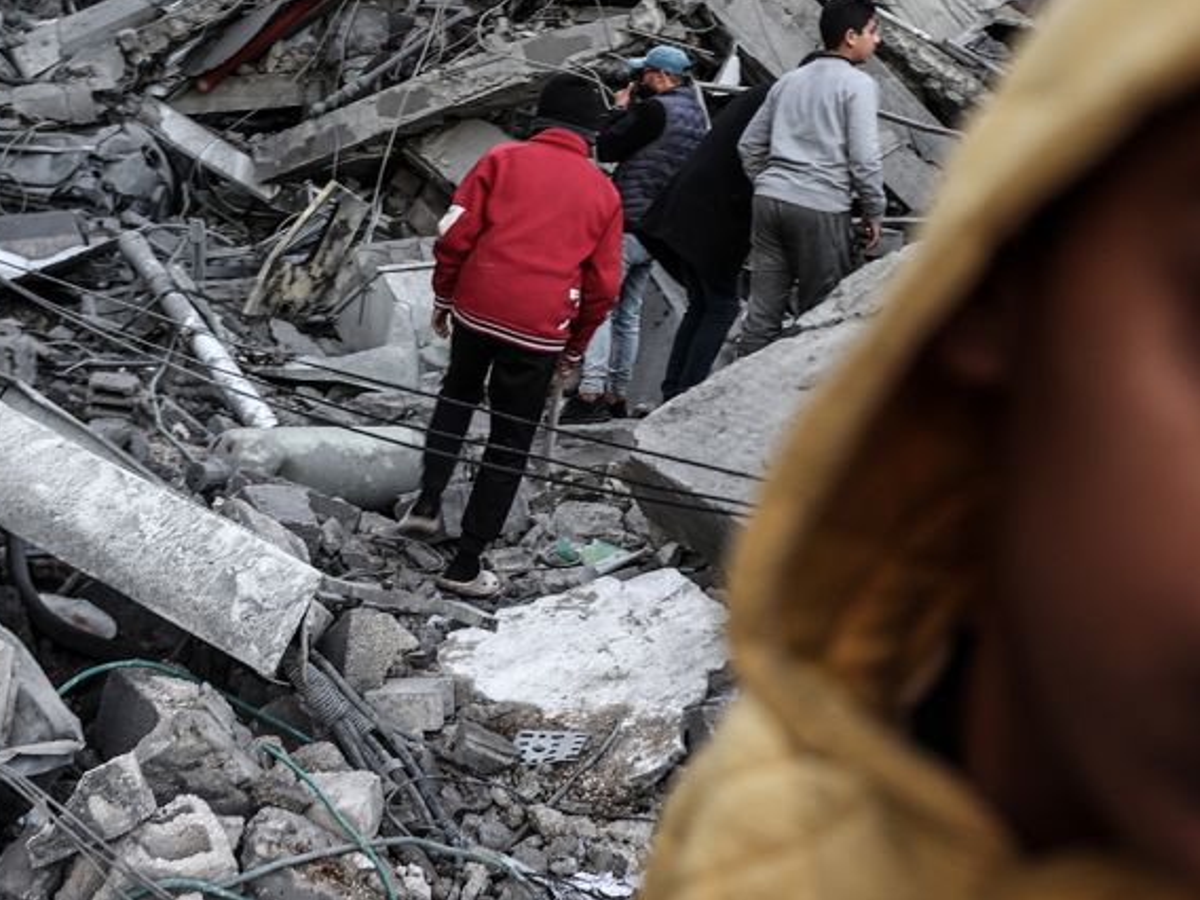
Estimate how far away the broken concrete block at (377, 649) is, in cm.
462.1
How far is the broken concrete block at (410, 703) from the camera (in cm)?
439.8
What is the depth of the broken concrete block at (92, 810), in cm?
343.2
